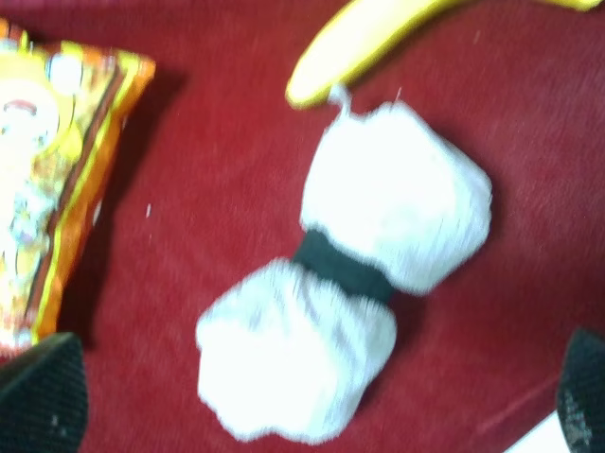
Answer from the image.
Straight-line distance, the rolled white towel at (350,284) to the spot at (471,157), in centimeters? 12.8 centimeters
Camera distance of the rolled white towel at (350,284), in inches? 11.1 inches
